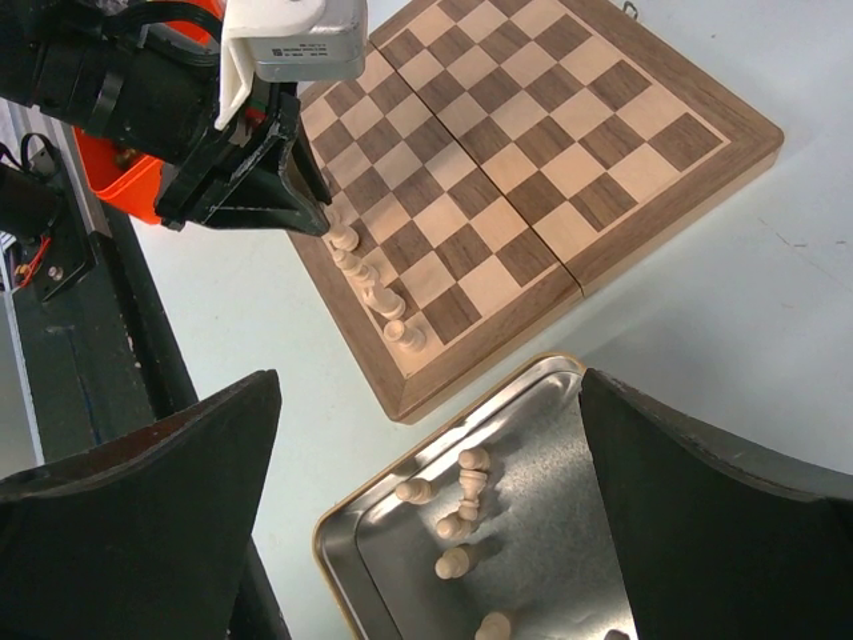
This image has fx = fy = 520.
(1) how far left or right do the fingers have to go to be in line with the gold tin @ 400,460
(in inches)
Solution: 0.6 in to the left or so.
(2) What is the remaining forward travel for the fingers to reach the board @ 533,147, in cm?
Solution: Close to 22.8 cm.
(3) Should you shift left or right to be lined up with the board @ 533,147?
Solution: Right, I think.
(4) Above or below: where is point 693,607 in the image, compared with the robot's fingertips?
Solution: In the image, point 693,607 is below the robot's fingertips.
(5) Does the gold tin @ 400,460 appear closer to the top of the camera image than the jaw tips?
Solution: No.
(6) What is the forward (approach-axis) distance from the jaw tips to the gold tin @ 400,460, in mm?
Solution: The gold tin @ 400,460 is 39 mm ahead.
